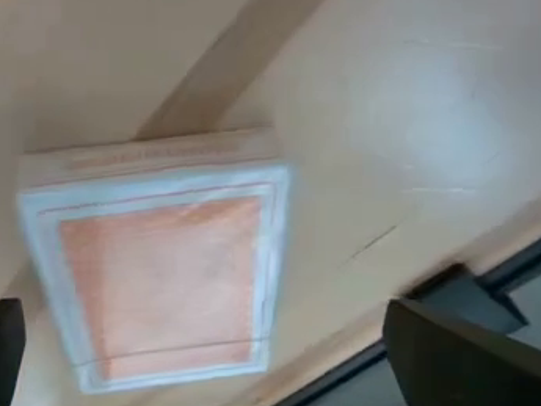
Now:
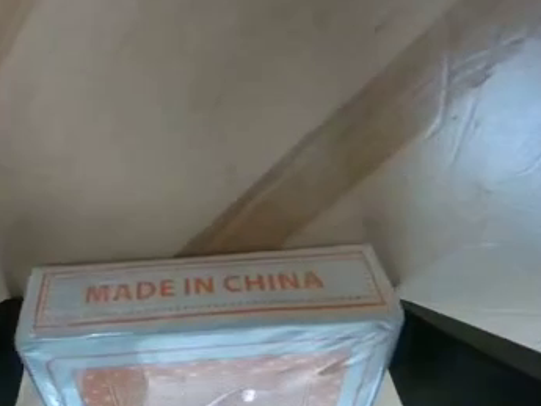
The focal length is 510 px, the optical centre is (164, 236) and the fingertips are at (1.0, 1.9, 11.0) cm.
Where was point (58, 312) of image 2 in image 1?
[45, 175]
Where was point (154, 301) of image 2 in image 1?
[116, 166]
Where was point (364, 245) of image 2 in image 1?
[265, 126]
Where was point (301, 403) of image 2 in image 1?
[231, 249]
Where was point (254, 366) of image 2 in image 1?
[191, 213]
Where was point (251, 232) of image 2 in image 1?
[184, 119]
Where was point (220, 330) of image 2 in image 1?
[163, 181]
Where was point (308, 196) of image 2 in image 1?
[224, 84]
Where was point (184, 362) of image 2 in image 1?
[138, 212]
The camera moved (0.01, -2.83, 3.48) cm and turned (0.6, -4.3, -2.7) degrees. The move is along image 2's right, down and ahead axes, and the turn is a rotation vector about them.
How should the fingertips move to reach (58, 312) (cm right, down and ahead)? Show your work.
Same point in image 1: (45, 175)
Lens distortion: small
Without the rotation = (45, 175) rotated by (-0.6, 4.3, 2.7) degrees = (88, 177)
Shift in y = 177 - 312 = -135 px
Pixels from centre = 177 - 236 = -59 px
Depth = (focal length * move down - pixels from centre * move ahead) / shift = (510 * (-2.83) - (-59) * 3.48) / (-135) = (-1443.3 - (-205.32)) / (-135) = -1237.98 / (-135) = 9.2 cm
Right of the camera = (x - centre x) * depth / focal length = (58 - 164) * 9.2 / 510 = -1.9 cm
Down from the camera = (y - centre y) * depth / focal length = (312 - 236) * 9.2 / 510 = 1.4 cm
Offset = (right, down, depth) - fingertips = (-1.9, 1.4, 9.2) - (1.0, 1.9, 11.0) = (-2.9, -0.5, -1.8) cm
Would the fingertips close on that exact spot? maybe
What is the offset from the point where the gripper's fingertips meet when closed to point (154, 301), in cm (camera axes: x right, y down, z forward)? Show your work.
Same point in image 1: (116, 166)
Lens distortion: small
Without the rotation = (116, 166) rotated by (-0.6, 4.3, 2.7) degrees = (158, 170)
Shift in y = 170 - 301 = -131 px
Pixels from centre = 170 - 236 = -66 px
Depth = (focal length * move down - pixels from centre * move ahead) / shift = (510 * (-2.83) - (-66) * 3.48) / (-131) = (-1443.3 - (-229.68)) / (-131) = -1213.62 / (-131) = 9.3 cm
Right of the camera = (x - centre x) * depth / focal length = (154 - 164) * 9.3 / 510 = -0.2 cm
Down from the camera = (y - centre y) * depth / focal length = (301 - 236) * 9.3 / 510 = 1.2 cm
Offset = (right, down, depth) - fingertips = (-0.2, 1.2, 9.3) - (1.0, 1.9, 11.0) = (-1.2, -0.7, -1.7) cm
Would the fingertips close on that exact spot? maybe
